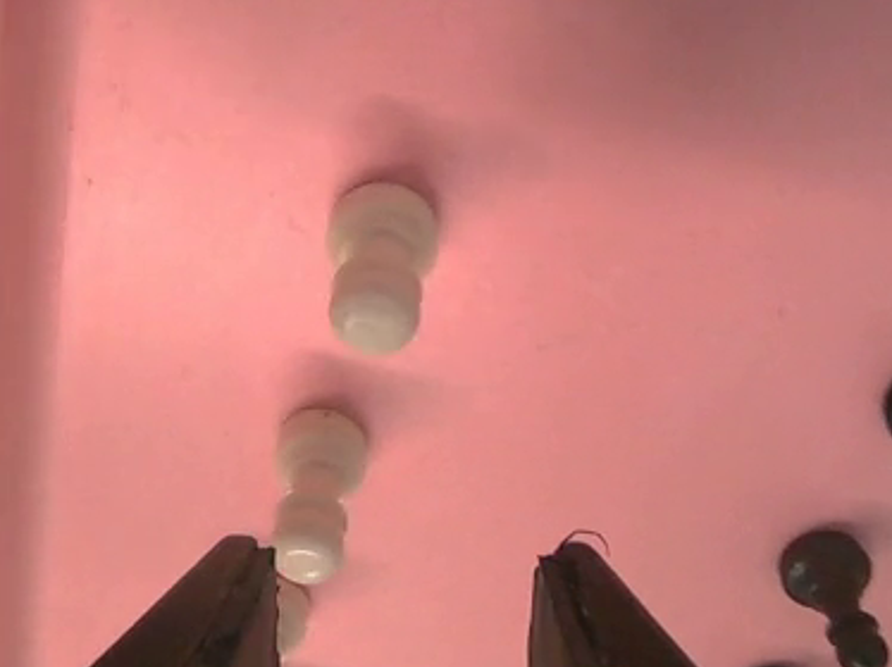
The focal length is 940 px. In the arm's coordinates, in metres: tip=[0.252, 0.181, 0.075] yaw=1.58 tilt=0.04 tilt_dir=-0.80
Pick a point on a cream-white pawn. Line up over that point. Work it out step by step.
Cream-white pawn: pixel (382, 234)
Going straight down, the gripper lands at: (426, 309)
Gap right in the image: about -0.006 m
Gap up in the image: about 0.018 m
Image right, in the arm's axes = (cos(yaw), sin(yaw)) = (cos(1.58), sin(1.58)) = (-0.009, 1.000)
Image up, in the arm's axes = (-sin(yaw), cos(yaw)) = (-1.000, -0.009)
Move = gap right * image right + gap up * image up = -0.006 * (-0.009, 1.000) + 0.018 * (-1.000, -0.009) = (-0.018, -0.006) m
New position = tip + move = (0.252, 0.181) + (-0.018, -0.006) = (0.234, 0.175) m
Distance to move = sqrt((-0.018)^2 + (-0.006)^2) = 0.019 m
Lined up before moving (within 0.02 m)? 0.019 < 0.02, so yes
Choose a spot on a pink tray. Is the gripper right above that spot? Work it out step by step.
Pink tray: pixel (742, 1)
Going straight down, the gripper lands at: (426, 309)
Gap right in the image: about 0.040 m
Gap up in the image: about 0.049 m
Image right, in the arm's axes = (cos(yaw), sin(yaw)) = (cos(1.58), sin(1.58)) = (-0.009, 1.000)
Image up, in the arm's axes = (-sin(yaw), cos(yaw)) = (-1.000, -0.009)
Move = gap right * image right + gap up * image up = 0.040 * (-0.009, 1.000) + 0.049 * (-1.000, -0.009) = (-0.049, 0.040) m
New position = tip + move = (0.252, 0.181) + (-0.049, 0.040) = (0.203, 0.221) m
Distance to move = sqrt((-0.049)^2 + 0.040^2) = 0.063 m
Lined up (within 0.02 m)? 0.063 >= 0.02, so no
